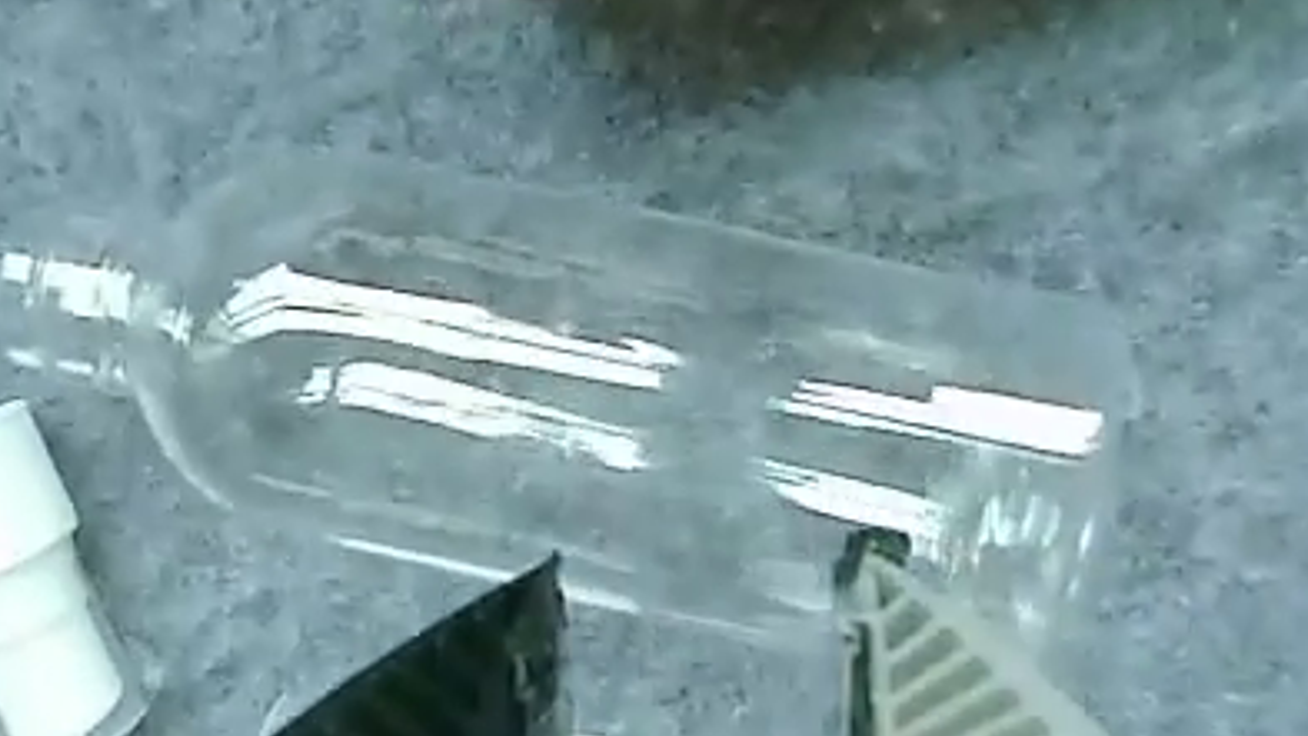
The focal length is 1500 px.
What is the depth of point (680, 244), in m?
0.171
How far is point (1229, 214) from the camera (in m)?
0.165
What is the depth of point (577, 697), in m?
0.185
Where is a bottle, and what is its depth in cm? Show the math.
Position in the image: (431, 364)
Endpoints: (1, 277), (1105, 508)
Size in the image = √((1105 − 1)² + (508 − 277)²) = 1128 px
True size ≈ 13.3 cm
Distance from the camera = focal length × true size / size in the image = 1500 × 13.3 / 1128 = 17.7 cm
